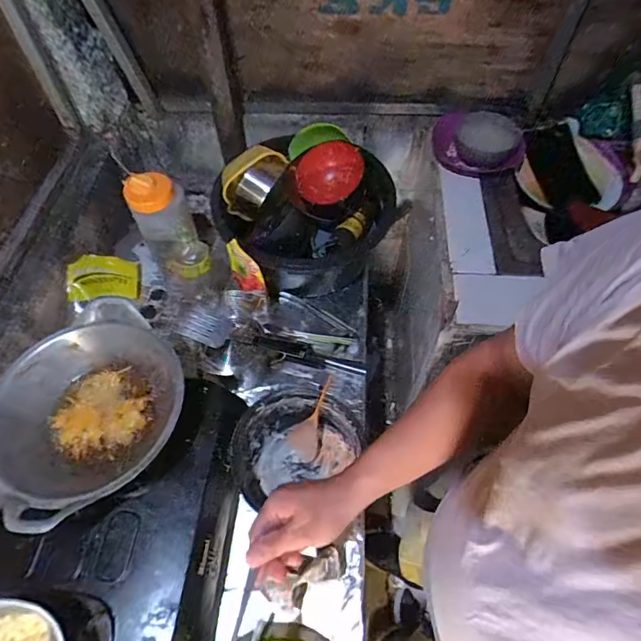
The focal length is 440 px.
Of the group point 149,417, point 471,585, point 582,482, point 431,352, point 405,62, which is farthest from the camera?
point 405,62

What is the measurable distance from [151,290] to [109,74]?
1.893 feet

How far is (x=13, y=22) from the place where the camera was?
3.019 ft

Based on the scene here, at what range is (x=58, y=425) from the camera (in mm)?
745

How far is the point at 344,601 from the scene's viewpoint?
747 millimetres

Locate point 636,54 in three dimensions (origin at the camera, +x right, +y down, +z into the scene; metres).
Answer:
(0.769, -0.649, 1.061)

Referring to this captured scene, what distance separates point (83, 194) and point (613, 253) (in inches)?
46.96

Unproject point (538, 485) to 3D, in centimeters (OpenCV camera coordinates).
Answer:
(14.8, 11.2, 29.6)

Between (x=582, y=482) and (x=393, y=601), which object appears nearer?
(x=582, y=482)

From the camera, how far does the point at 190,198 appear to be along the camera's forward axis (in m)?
1.25

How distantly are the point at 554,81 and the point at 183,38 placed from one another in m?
0.97

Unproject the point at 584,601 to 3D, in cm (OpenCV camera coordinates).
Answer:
(15.5, 16.5, 25.6)

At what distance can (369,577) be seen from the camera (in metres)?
1.26

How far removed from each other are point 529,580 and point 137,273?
3.476 ft

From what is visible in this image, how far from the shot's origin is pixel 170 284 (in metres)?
1.10

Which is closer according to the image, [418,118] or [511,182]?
[511,182]

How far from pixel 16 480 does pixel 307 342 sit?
588 mm

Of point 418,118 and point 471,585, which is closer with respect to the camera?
point 471,585

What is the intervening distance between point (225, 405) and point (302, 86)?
901mm

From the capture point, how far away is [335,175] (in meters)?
1.03

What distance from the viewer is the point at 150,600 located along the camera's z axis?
0.65 metres

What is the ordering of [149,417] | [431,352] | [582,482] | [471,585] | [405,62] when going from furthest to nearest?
1. [405,62]
2. [431,352]
3. [149,417]
4. [471,585]
5. [582,482]

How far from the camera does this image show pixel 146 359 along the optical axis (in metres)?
0.79
